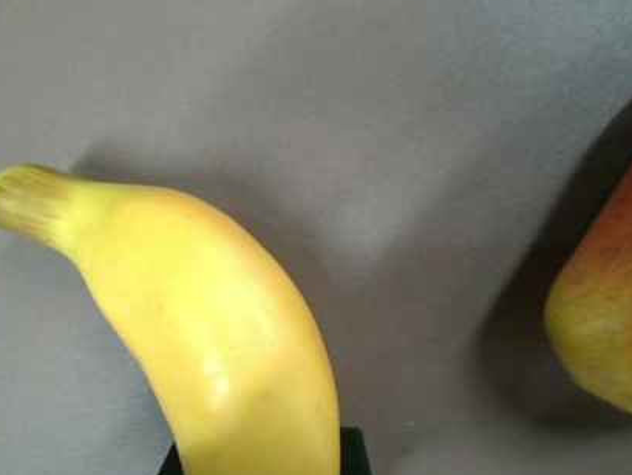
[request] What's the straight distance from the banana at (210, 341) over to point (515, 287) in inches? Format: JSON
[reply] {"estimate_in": 3.3}
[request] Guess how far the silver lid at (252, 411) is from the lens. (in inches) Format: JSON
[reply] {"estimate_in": null}
